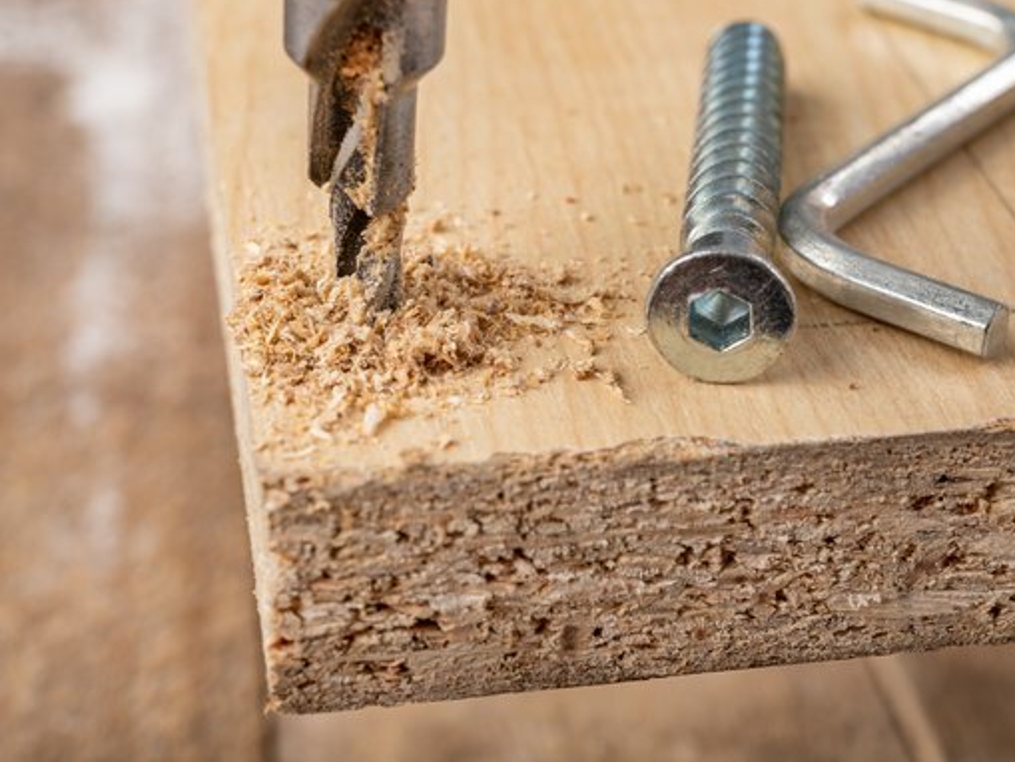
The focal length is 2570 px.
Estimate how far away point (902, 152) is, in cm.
20.9
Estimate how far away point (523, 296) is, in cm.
19.2
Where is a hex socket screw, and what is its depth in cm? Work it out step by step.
Position in the image: (730, 222)
Edges: (714, 381), (750, 22)
Size in the image = √((750 - 714)² + (381 - 22)²) = 361 px
Physical size ≈ 2.6 cm
Depth = focal length × physical size / size in the image = 2570 × 2.6 / 361 = 18.5 cm
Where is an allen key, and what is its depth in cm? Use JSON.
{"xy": [914, 158], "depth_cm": 21.0}
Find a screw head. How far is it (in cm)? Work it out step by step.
Position in the image: (720, 314)
Edges: (647, 310), (792, 320)
Size in the image = √((792 - 647)² + (320 - 310)²) = 145 px
Physical size ≈ 1.0 cm
Depth = focal length × physical size / size in the image = 2570 × 1.0 / 145 = 17.7 cm
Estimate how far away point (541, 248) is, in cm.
20.0
